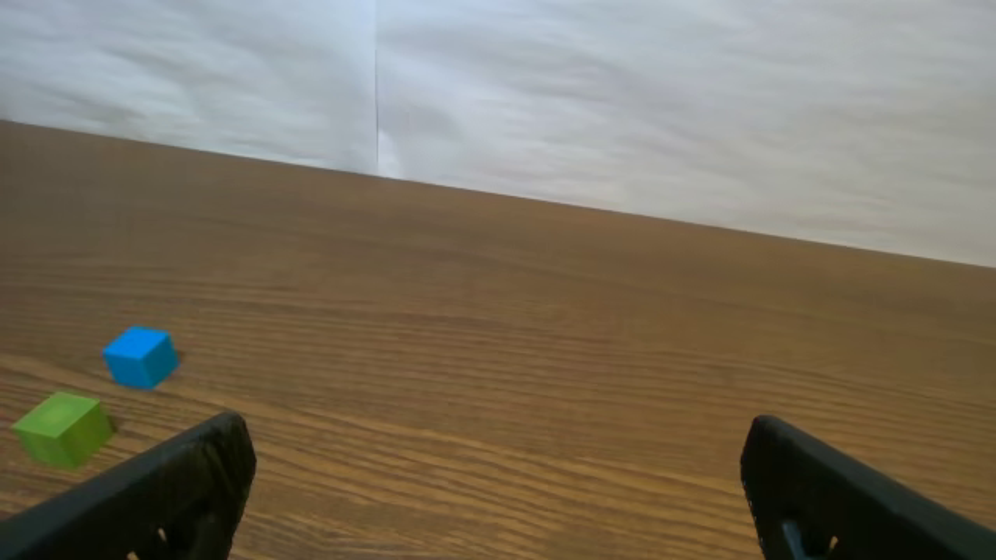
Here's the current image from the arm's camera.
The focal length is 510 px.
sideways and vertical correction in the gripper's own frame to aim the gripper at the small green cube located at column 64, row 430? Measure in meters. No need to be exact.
Left by 0.22 m, then down by 0.11 m
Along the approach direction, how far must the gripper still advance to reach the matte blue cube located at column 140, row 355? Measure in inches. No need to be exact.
~7 in
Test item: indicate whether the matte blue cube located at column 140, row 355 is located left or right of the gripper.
Left
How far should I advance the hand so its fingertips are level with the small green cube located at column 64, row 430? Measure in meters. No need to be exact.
~0.12 m
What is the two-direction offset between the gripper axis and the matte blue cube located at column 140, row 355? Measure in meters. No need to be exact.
Left by 0.22 m, then down by 0.11 m
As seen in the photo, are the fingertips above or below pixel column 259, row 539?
Above
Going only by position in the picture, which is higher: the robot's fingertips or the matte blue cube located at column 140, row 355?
The matte blue cube located at column 140, row 355
